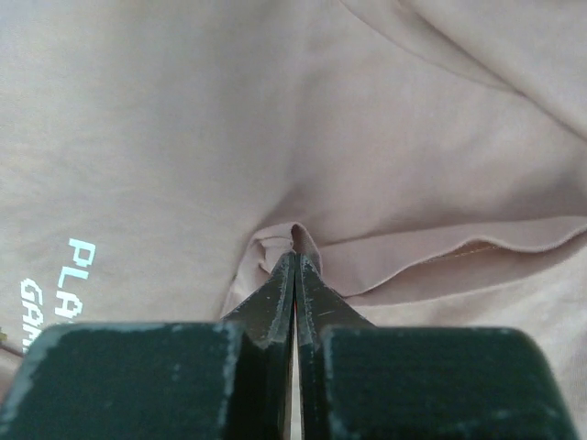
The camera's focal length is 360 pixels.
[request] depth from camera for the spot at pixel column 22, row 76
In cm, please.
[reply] 17.6
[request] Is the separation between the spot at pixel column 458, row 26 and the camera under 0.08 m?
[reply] no
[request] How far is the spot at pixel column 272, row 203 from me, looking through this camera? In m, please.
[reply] 0.171
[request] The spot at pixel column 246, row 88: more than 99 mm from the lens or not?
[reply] yes
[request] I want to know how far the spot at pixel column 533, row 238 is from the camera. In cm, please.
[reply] 15.4
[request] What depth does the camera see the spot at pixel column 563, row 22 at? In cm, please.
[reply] 15.0
